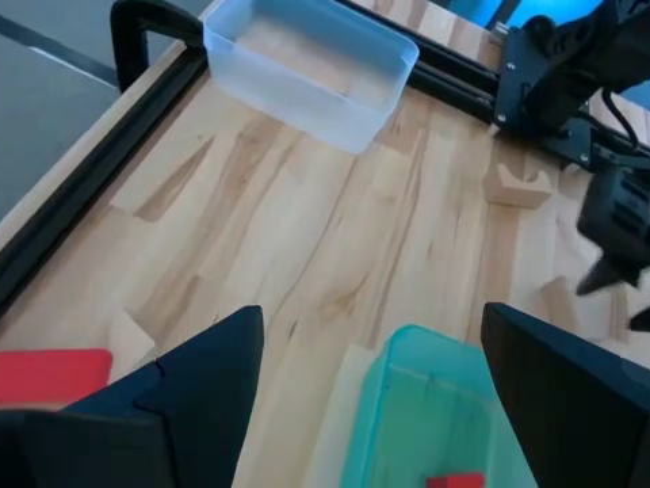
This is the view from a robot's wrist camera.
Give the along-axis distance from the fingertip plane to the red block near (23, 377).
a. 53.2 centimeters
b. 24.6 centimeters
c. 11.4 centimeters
c
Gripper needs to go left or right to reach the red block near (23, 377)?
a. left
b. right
a
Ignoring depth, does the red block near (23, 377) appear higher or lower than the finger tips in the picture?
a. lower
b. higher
a
